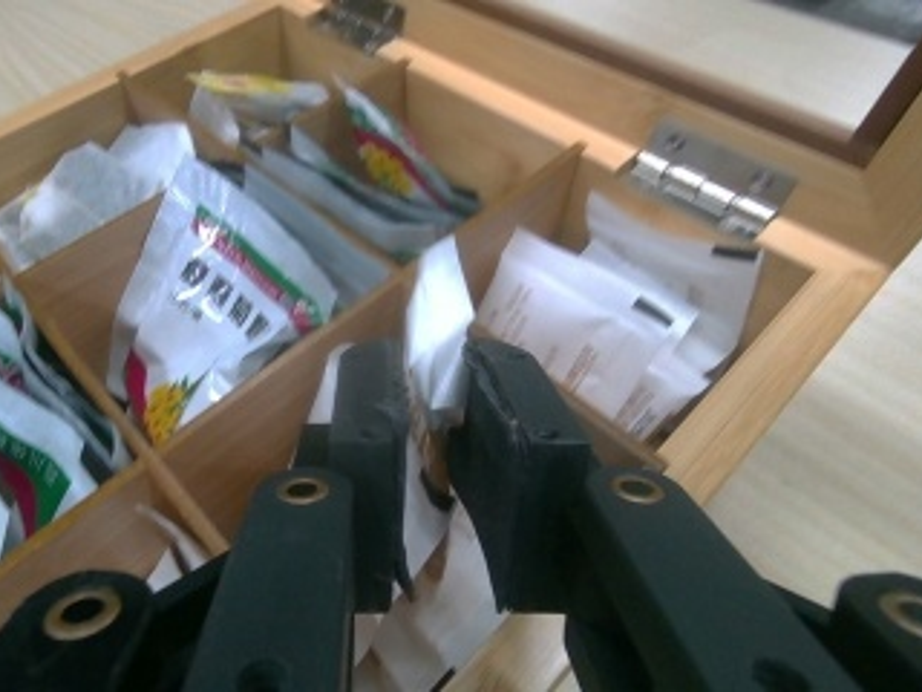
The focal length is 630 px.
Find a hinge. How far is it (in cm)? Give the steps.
Position in the image: (724, 185)
Edges: (640, 150), (777, 212)
Size in pixels = sqrt((777 - 640)^2 + (212 - 150)^2) = 150 px
True size: about 3.8 cm
Distance from the camera = focal length * true size / size in pixels = 630 * 3.8 / 150 = 16.0 cm
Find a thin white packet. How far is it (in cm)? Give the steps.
Position in the image: (707, 272)
Edges: (588, 259), (745, 316)
Size in pixels = sqrt((745 - 588)^2 + (316 - 259)^2) = 167 px
True size: about 4.4 cm
Distance from the camera = focal length * true size / size in pixels = 630 * 4.4 / 167 = 16.6 cm
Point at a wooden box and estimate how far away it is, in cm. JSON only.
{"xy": [537, 142], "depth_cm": 18.4}
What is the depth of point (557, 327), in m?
0.164
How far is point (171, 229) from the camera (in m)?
0.174
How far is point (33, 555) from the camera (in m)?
0.115
